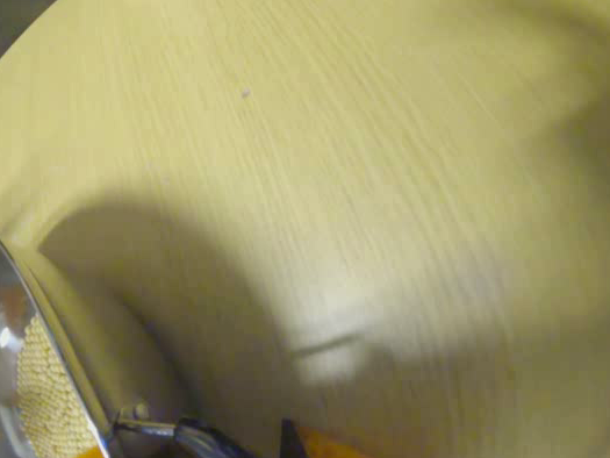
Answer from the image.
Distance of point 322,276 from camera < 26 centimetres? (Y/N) Y
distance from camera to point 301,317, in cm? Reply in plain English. The distance between the lens and point 301,317 is 14.7 centimetres.
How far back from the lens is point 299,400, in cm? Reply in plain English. The camera is separated from point 299,400 by 14.1 centimetres.
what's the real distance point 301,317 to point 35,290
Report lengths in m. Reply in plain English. Going straight from point 301,317 to point 35,290 covers 0.101 metres.
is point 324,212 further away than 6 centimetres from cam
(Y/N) Y
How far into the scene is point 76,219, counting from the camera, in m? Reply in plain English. The depth of point 76,219 is 0.208 metres.
